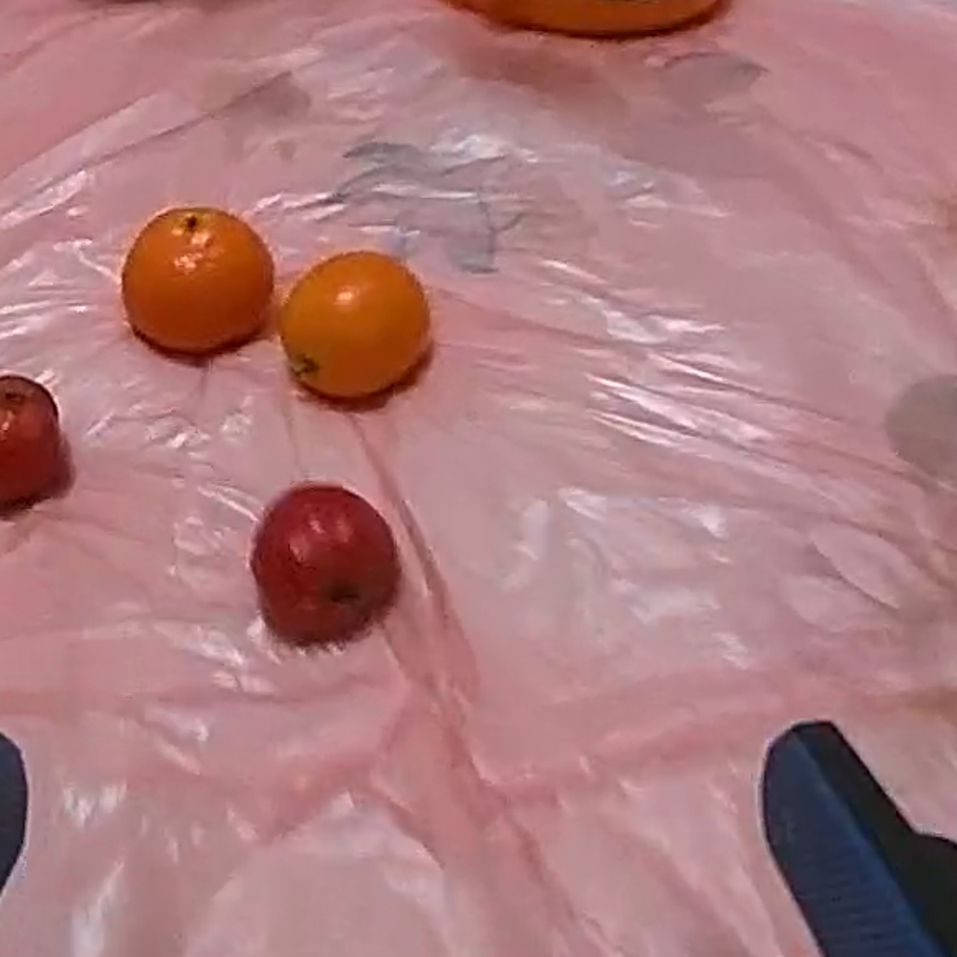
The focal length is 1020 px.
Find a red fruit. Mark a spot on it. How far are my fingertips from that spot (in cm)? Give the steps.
Where the fingertips would meet: at (404, 729), depth: about 12.9 cm
Red fruit: at (325, 564), depth: about 21.7 cm
Ahead = object depth - fingertip depth = 21.7 - 12.9 = 8.8 cm
Right of the fingertips: about -1.6 cm
Down from the fingertips: about -1.2 cm
Straight-line distance = sqrt(ahead^2 + right^2 + down^2) = sqrt(8.8^2 + (-1.6)^2 + (-1.2)^2) = 9.0 cm
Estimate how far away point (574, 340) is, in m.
0.284
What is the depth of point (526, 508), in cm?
24.4
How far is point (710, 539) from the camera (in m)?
0.235
